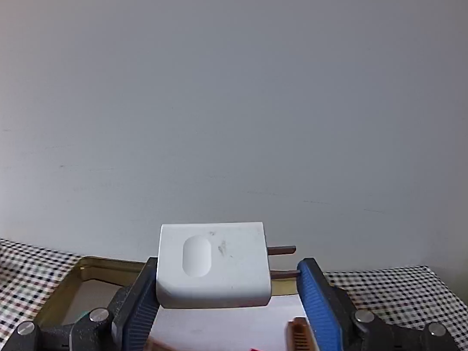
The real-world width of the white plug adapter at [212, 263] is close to 5 cm.
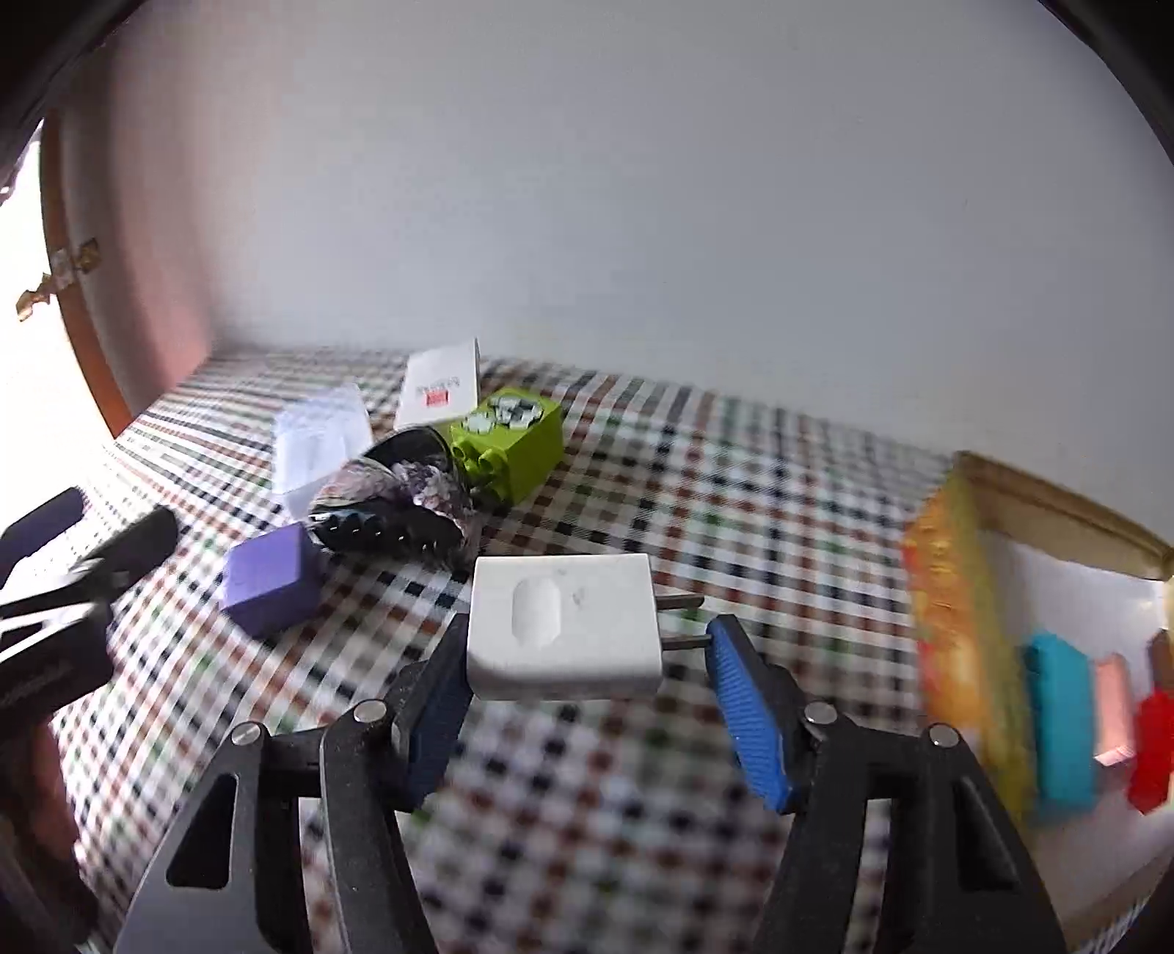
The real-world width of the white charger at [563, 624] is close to 4 cm.
